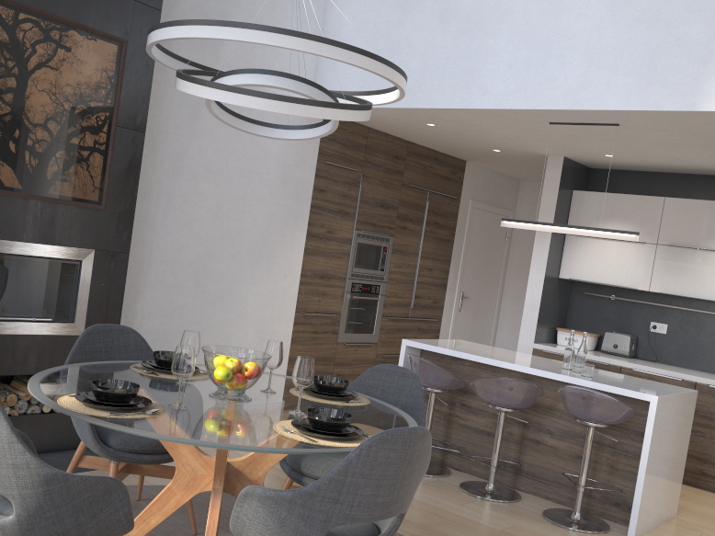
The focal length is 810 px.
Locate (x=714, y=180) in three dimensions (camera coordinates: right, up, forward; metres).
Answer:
(3.01, 0.74, 6.88)

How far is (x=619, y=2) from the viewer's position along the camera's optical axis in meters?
5.01

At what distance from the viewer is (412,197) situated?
7747 mm

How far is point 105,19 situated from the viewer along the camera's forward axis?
15.3 feet

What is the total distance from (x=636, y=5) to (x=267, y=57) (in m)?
2.61

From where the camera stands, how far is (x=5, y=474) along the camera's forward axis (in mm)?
2359

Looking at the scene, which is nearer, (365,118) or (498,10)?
(365,118)

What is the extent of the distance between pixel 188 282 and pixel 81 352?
200cm

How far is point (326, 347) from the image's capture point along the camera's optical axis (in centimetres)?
706

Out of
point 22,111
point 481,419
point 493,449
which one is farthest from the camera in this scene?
point 481,419

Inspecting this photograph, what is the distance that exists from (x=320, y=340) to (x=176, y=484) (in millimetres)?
3816

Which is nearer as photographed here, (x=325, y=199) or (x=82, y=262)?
(x=82, y=262)

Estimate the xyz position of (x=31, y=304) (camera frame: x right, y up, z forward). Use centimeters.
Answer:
(-181, -21, 455)

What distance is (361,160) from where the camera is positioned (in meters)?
7.10

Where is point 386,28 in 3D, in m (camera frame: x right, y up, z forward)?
(0.22, 1.78, 6.13)

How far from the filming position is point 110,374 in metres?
3.34

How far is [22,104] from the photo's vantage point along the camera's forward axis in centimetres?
434

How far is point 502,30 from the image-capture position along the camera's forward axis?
5.51 meters

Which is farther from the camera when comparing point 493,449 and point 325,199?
point 325,199

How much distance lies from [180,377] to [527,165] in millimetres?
5777

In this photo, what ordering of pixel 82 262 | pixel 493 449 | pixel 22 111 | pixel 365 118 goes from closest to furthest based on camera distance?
pixel 365 118 < pixel 22 111 < pixel 82 262 < pixel 493 449

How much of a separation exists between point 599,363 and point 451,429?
1723mm

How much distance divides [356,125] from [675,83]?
290cm
